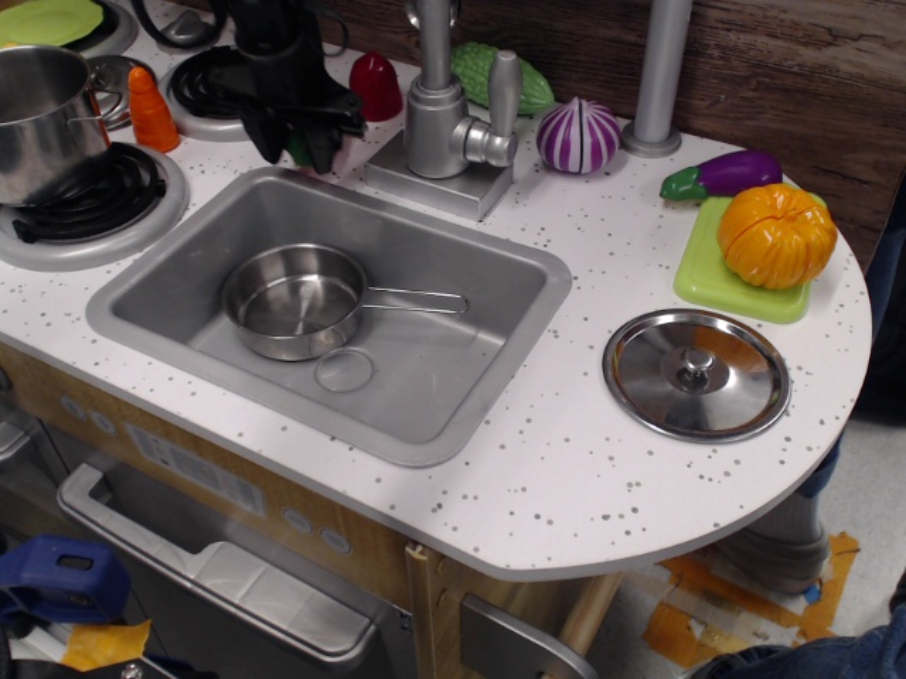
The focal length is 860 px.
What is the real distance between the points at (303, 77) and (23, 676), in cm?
37.0
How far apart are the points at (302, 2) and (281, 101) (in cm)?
6.8
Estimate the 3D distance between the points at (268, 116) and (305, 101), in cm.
3.7
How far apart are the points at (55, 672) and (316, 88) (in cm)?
37.5
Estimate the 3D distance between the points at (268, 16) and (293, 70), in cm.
4.1
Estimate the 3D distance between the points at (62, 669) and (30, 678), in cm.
0.9
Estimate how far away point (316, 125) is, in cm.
53.6
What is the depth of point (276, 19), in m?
0.466
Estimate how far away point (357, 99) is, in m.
0.526
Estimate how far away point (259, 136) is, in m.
0.555
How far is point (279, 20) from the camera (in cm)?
46.7
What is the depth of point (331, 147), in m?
0.547
